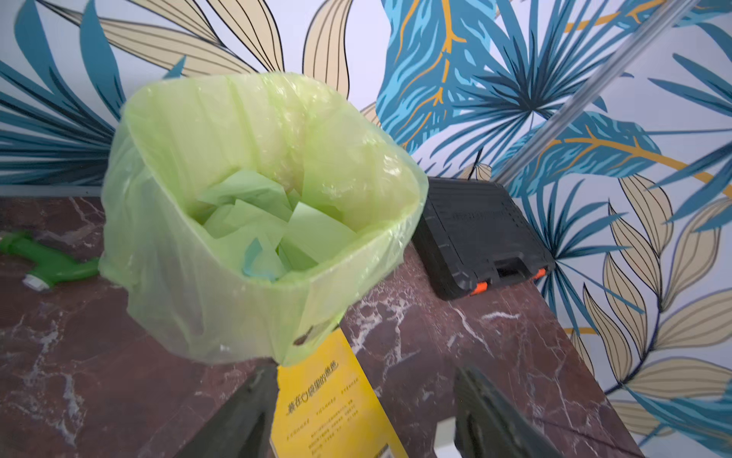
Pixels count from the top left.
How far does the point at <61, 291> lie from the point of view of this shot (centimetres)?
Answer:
roughly 31.6 centimetres
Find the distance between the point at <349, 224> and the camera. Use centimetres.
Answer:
roughly 32.3 centimetres
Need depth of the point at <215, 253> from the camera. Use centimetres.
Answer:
roughly 14.9 centimetres
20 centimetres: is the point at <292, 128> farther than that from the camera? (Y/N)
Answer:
Y
